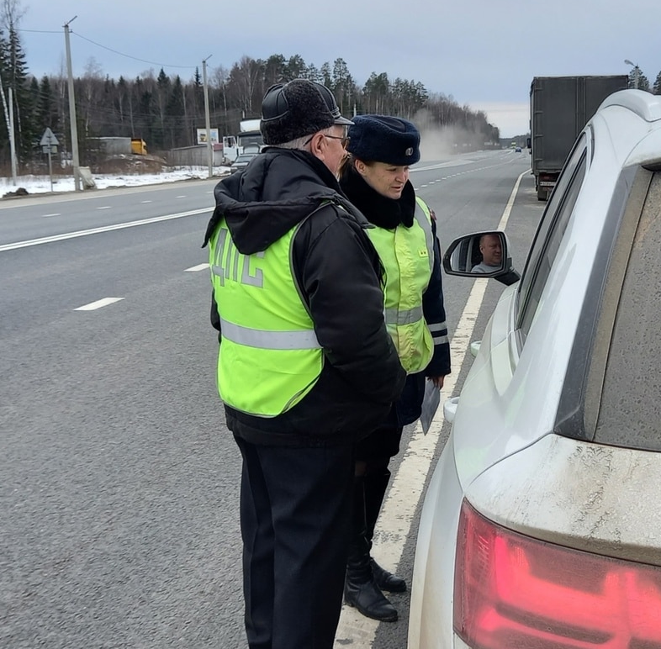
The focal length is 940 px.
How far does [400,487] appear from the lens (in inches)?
177

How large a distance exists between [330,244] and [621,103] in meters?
0.78

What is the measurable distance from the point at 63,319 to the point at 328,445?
703 centimetres

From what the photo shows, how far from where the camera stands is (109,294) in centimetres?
1057

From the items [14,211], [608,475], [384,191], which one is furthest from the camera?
[14,211]

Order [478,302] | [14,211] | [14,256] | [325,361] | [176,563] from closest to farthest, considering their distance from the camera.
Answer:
1. [325,361]
2. [176,563]
3. [478,302]
4. [14,256]
5. [14,211]

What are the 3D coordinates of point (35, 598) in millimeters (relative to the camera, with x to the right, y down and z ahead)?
(-1079, 1003, 3528)

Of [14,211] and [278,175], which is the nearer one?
[278,175]

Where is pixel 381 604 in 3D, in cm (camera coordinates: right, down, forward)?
(18, 98, 332)

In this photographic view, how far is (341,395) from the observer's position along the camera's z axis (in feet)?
8.39

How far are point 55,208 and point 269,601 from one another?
83.0 feet

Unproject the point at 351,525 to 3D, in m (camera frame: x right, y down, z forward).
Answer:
(0.06, 0.59, 2.77)

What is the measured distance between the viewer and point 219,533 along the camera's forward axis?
4.10 m

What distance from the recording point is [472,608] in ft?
4.55

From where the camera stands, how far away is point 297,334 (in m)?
2.50

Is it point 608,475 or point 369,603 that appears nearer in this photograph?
point 608,475

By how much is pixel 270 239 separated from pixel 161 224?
57.8 ft

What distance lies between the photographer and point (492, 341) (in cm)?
256

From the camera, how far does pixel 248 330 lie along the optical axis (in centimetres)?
257

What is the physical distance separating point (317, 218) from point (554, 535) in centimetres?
133

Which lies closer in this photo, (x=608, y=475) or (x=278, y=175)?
(x=608, y=475)

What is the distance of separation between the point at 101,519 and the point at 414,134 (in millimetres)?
2314

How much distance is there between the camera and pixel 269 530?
2791mm
